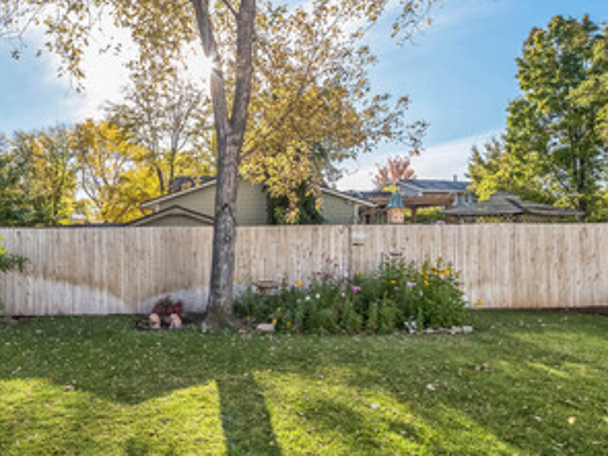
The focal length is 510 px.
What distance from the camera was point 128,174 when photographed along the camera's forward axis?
25790 millimetres

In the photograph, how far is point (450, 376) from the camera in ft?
17.3

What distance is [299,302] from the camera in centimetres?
788

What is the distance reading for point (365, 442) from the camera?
3.52 meters

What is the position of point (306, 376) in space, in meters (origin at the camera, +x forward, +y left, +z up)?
(5.12, 0.02, -1.51)

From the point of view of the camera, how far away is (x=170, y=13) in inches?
350

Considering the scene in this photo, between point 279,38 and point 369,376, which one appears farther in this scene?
point 279,38

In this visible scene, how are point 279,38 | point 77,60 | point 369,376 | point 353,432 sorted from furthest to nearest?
point 279,38
point 77,60
point 369,376
point 353,432

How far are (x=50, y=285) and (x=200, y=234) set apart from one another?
304cm

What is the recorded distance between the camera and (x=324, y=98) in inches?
394

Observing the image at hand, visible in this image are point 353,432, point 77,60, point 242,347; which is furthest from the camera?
point 77,60

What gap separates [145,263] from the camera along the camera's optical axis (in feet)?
30.9

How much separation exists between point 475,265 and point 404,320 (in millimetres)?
3414

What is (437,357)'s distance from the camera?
605 cm

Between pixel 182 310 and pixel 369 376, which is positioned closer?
pixel 369 376

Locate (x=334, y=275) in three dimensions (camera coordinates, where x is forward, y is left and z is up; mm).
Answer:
(9157, -456, -865)

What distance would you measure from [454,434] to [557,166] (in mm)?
20393

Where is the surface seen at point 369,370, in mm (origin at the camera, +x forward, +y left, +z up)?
(5416, -636, -1500)

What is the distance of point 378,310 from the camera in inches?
309

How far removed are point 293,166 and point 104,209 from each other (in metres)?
18.0

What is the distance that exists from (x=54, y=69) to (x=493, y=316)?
8.57 m

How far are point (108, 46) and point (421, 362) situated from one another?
278 inches

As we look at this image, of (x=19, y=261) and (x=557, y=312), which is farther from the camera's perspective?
(x=557, y=312)
